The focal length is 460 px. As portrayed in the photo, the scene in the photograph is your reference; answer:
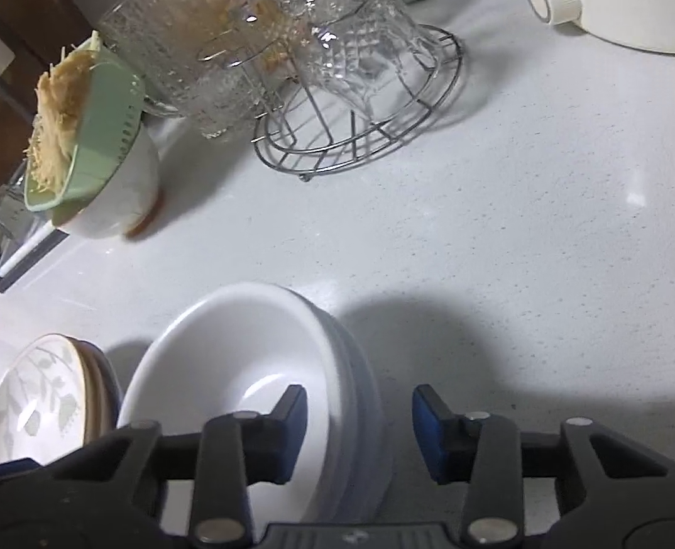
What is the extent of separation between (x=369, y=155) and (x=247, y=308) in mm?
151

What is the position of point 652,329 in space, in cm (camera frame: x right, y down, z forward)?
(12.3, 2.1, 15.2)

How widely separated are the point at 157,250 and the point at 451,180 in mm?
235

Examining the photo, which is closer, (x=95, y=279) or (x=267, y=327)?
(x=267, y=327)

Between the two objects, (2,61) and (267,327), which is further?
(2,61)

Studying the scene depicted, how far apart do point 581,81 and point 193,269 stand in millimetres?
280

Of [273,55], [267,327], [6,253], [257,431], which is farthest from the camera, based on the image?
[6,253]

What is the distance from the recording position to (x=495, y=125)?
24.6cm

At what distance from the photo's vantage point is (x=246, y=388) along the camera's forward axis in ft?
0.611

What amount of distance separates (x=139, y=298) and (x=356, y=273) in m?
0.186

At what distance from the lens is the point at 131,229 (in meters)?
0.372

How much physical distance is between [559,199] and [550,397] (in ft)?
0.315

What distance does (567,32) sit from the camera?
0.258 metres

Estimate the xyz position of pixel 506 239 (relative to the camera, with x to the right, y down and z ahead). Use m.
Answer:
(0.078, -0.017, 0.207)

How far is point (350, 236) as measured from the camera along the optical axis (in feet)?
0.840

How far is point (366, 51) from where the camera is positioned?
220mm

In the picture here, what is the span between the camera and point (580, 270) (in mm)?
181

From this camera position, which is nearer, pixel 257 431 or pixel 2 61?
pixel 257 431

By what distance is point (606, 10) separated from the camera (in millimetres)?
211

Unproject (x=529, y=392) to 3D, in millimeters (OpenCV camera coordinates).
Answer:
(75, 46, 167)

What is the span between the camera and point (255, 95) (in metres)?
0.365

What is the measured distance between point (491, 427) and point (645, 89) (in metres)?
0.230

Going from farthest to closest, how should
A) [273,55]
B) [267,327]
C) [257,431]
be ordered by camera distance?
[273,55] → [267,327] → [257,431]
